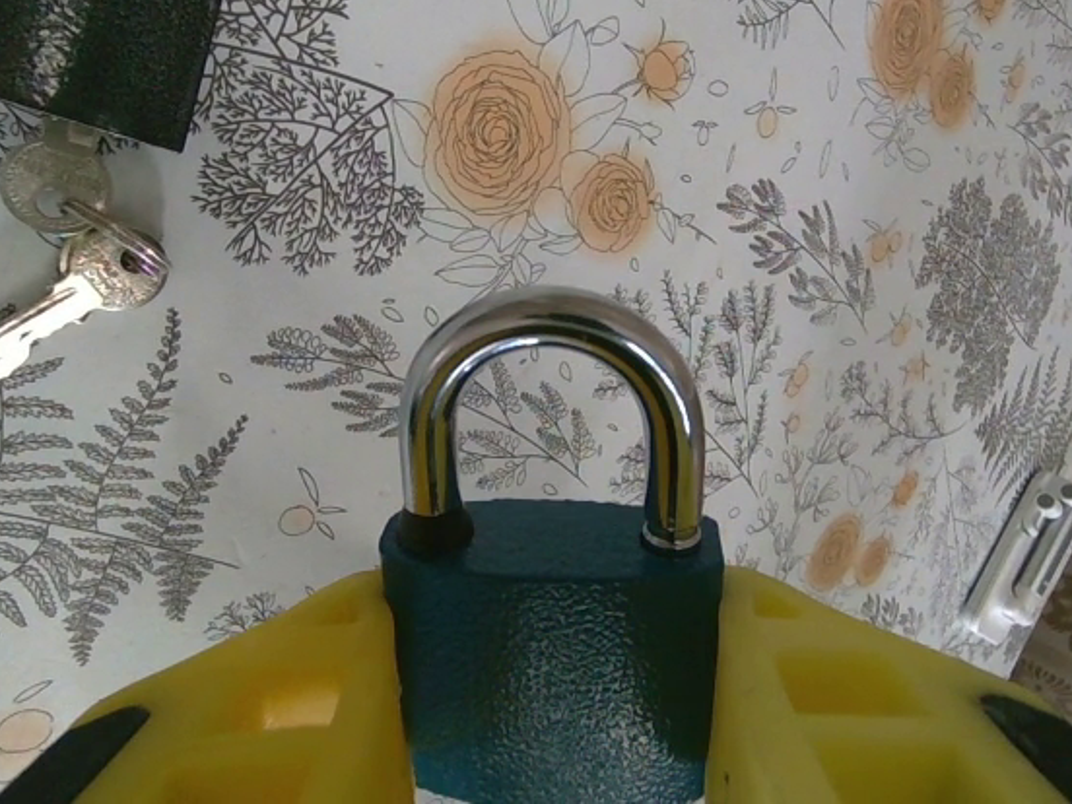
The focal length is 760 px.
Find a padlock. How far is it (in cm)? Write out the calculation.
Pixel: (556, 620)
Endpoints: (381, 545), (719, 545)
Apparent size = 719 - 381 = 338 px
Actual size ≈ 3.8 cm
Depth = focal length * actual size / apparent size = 760 * 3.8 / 338 = 8.5 cm
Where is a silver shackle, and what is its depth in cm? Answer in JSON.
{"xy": [538, 317], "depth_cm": 7.4}
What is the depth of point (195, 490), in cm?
16.3
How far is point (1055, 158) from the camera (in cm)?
36.5
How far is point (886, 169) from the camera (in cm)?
28.2
